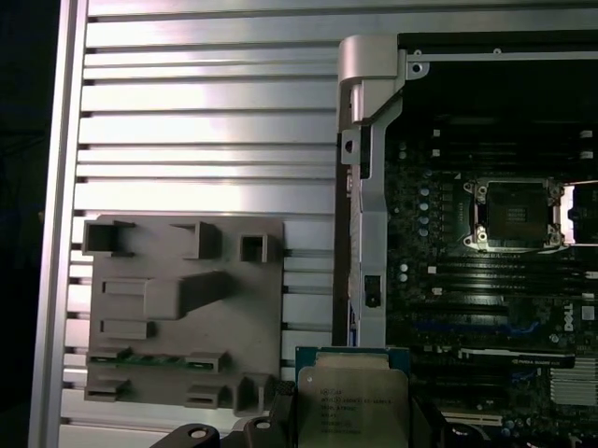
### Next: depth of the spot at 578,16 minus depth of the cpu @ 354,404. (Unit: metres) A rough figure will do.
The gap is 0.26 metres.

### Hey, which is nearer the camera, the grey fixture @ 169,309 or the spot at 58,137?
It's the grey fixture @ 169,309.

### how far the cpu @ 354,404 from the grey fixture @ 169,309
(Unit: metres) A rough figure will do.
The distance is about 0.18 metres.

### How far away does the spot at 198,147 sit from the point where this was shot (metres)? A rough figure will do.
Its depth is about 0.42 metres.

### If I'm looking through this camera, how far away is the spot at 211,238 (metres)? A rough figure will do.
I'd say 0.40 metres.

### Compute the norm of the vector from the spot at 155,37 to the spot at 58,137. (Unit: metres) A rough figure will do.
Somewhere around 0.17 metres.

